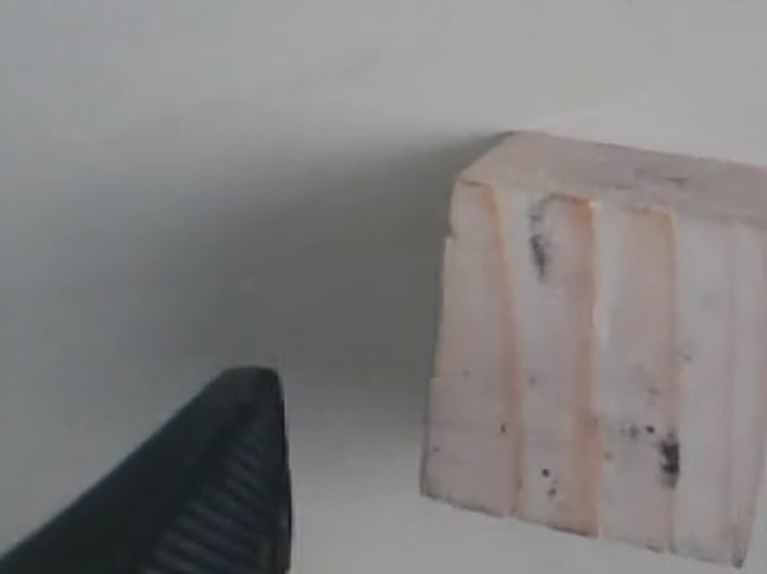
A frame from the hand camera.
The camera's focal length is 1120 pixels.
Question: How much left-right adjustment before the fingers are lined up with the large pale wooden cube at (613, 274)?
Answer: right 1.2 cm

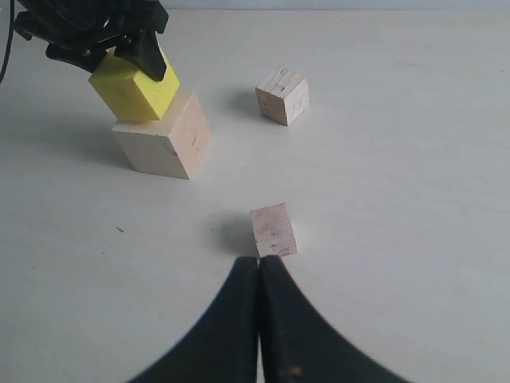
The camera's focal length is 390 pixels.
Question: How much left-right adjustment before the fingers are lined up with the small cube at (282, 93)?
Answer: right 4.0 cm

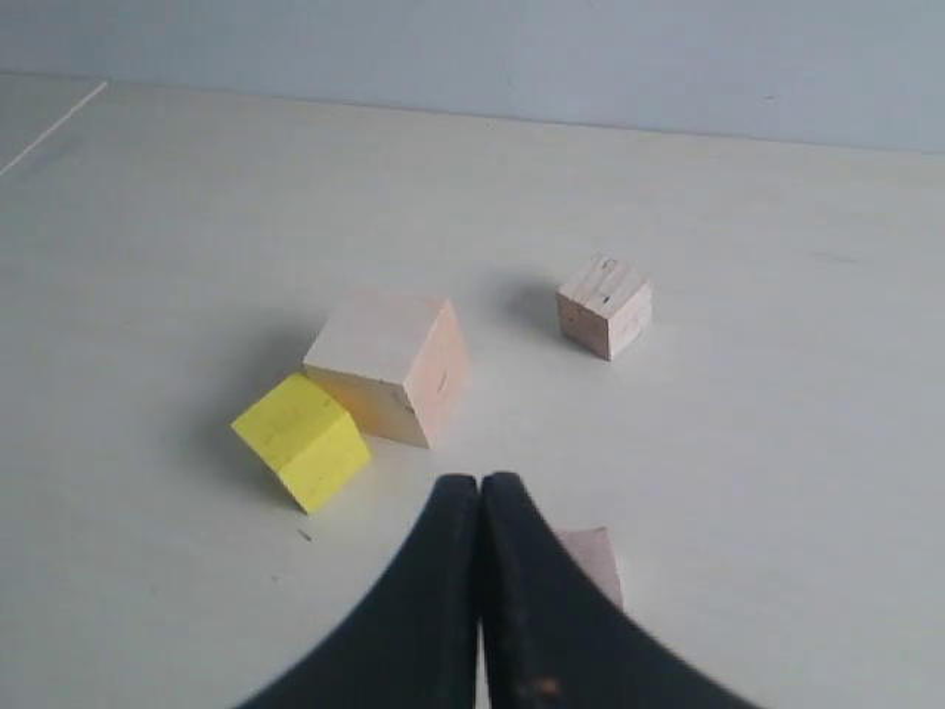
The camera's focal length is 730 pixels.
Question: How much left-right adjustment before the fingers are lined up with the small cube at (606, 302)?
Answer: right 10.0 cm

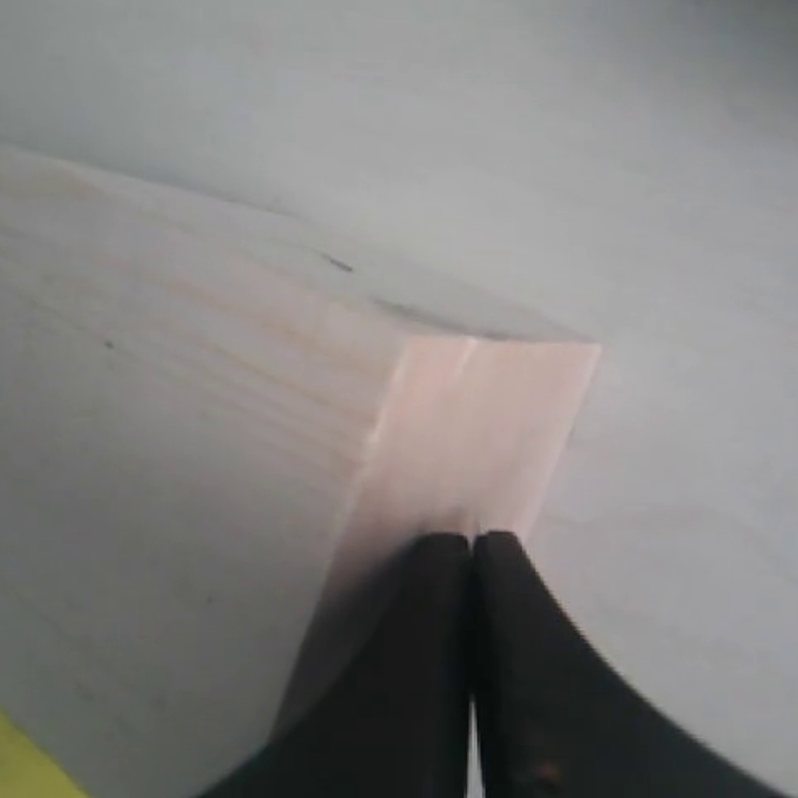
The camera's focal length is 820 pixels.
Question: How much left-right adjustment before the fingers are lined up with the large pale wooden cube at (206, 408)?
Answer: left 3.5 cm

